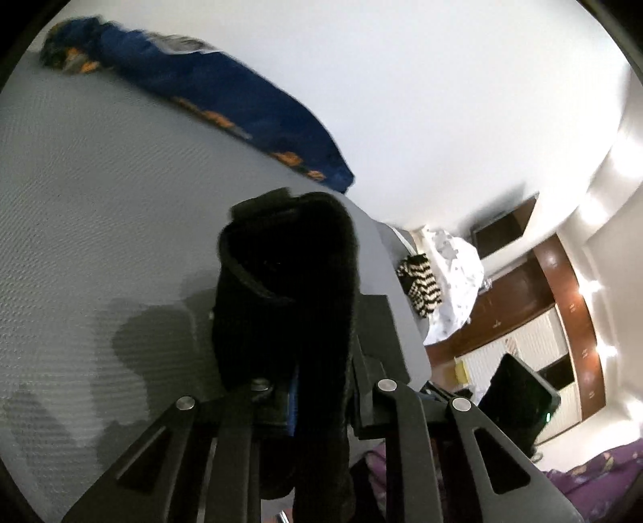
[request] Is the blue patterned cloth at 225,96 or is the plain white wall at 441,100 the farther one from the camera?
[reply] plain white wall
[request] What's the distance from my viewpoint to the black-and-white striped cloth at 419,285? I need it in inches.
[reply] 39.0
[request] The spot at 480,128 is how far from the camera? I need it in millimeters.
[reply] 649
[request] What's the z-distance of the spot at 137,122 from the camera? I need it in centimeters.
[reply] 22.1
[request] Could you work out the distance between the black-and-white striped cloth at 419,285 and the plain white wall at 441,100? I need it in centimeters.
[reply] 72.2
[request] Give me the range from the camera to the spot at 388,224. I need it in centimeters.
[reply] 111.4
